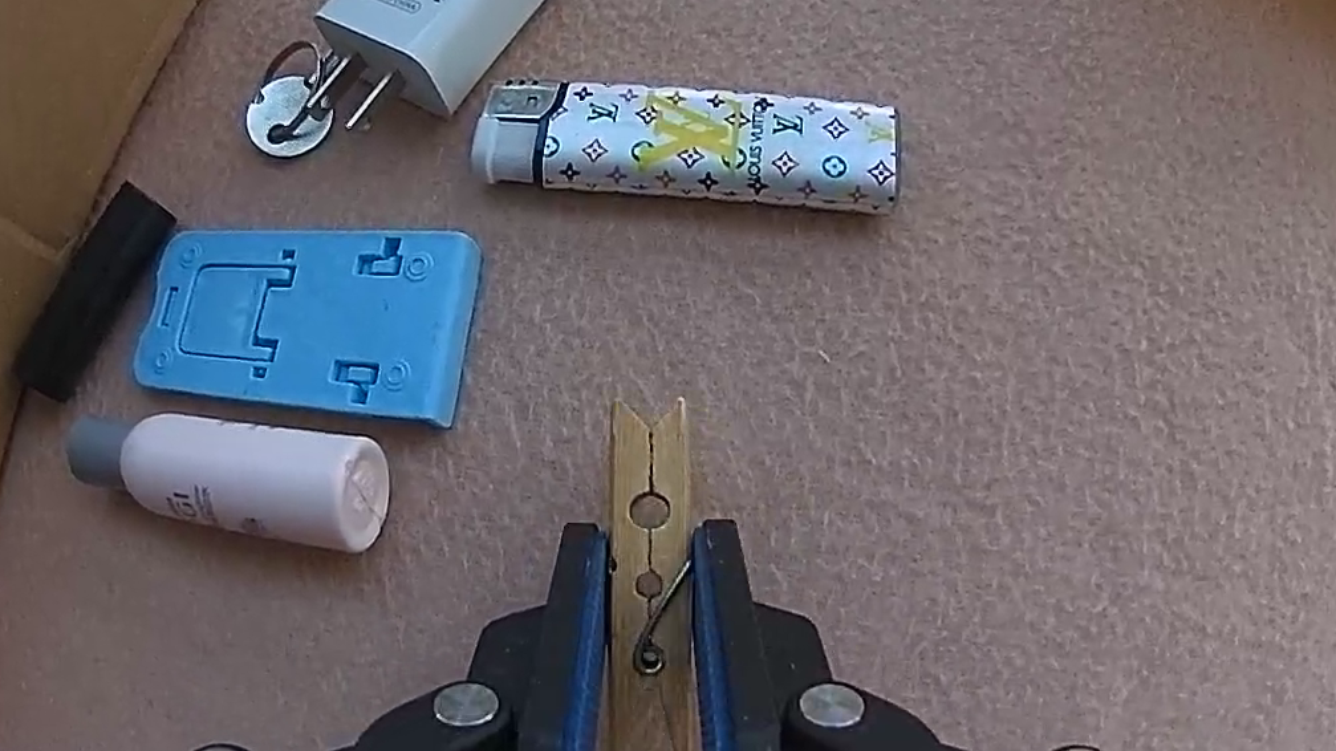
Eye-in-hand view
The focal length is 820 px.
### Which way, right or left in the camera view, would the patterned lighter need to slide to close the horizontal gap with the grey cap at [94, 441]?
Left

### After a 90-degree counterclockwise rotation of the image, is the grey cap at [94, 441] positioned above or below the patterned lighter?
Below

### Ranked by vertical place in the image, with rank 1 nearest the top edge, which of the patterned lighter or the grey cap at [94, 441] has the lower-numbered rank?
The patterned lighter

